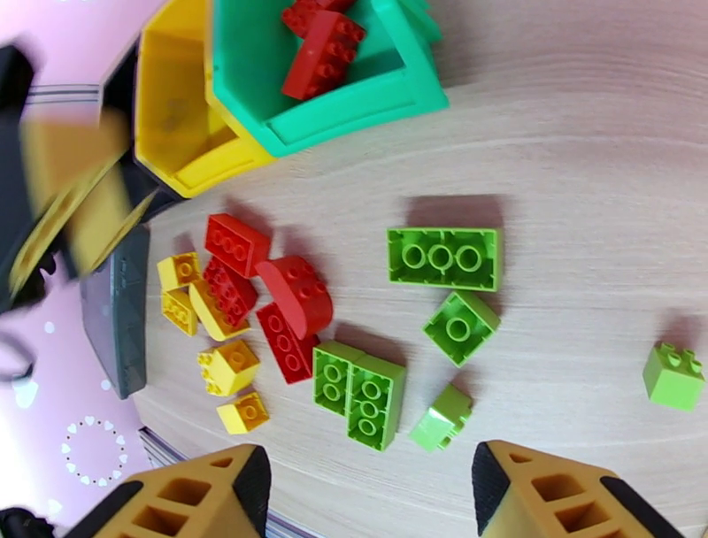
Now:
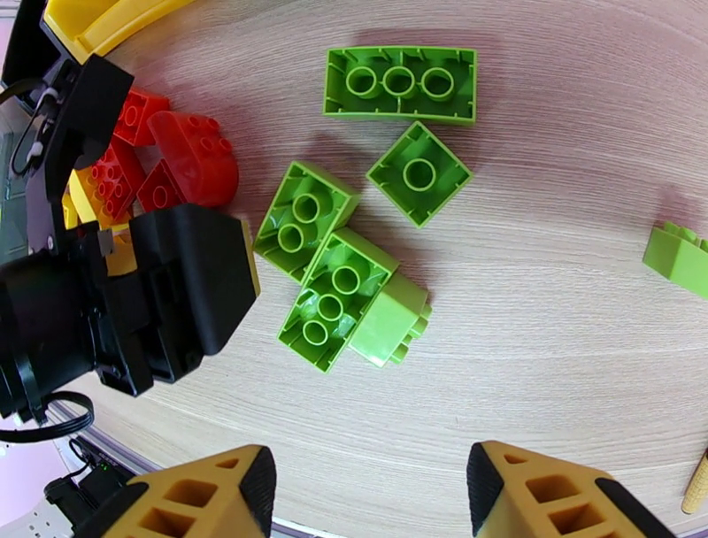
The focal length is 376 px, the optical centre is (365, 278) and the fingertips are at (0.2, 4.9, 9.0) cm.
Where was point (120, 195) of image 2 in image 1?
[238, 313]
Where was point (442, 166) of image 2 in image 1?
[473, 324]
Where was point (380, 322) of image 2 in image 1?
[430, 425]
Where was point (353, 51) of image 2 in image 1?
[405, 232]
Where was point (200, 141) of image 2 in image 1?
[300, 289]
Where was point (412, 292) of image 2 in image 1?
[454, 405]
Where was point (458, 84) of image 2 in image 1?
[483, 260]
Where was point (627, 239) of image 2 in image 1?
[628, 359]
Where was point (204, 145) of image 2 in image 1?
[303, 293]
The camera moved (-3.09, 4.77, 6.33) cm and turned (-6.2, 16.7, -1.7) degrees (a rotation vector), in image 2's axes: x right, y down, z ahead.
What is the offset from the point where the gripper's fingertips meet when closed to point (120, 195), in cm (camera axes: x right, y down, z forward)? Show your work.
Match in image 1: (238, 313)
Lens distortion: too large to triangulate
Depth by eye ≈ 19.4 cm
Right of the camera ≈ -15.7 cm
Down from the camera ≈ -5.3 cm
From the fingertips = (right, down, depth) − fingertips = (-15.7, -5.3, 19.4) − (0.2, 4.9, 9.0) = (-15.9, -10.2, 10.4) cm
If I closed now, would that point be between the fingertips? no
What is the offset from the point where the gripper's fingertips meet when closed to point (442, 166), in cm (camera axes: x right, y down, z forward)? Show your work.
Match in image 1: (473, 324)
Lens distortion: too large to triangulate
Depth by eye ≈ 14.4 cm
Right of the camera ≈ 3.1 cm
Down from the camera ≈ -4.5 cm
From the fingertips = (right, down, depth) − fingertips = (3.1, -4.5, 14.4) − (0.2, 4.9, 9.0) = (2.9, -9.4, 5.4) cm
If I closed now, would that point be between the fingertips? no
